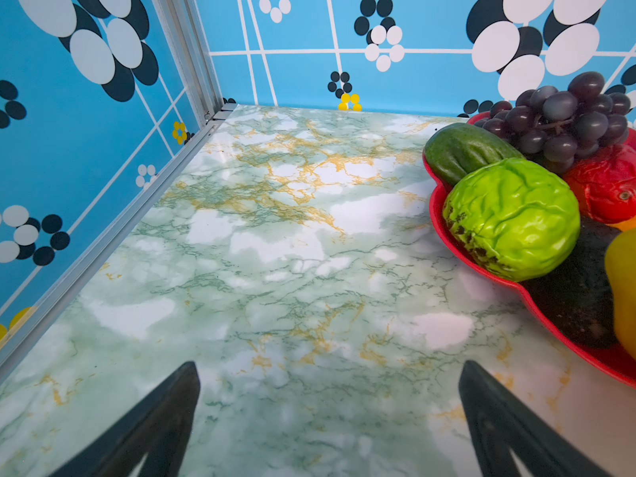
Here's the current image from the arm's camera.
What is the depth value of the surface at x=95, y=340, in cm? approximately 19 cm
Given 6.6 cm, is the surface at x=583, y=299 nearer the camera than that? no
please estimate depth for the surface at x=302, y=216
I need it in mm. approximately 258 mm
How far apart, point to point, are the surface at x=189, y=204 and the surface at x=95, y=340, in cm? approximately 13 cm
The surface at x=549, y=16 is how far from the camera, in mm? approximately 300 mm
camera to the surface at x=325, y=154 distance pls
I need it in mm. approximately 320 mm
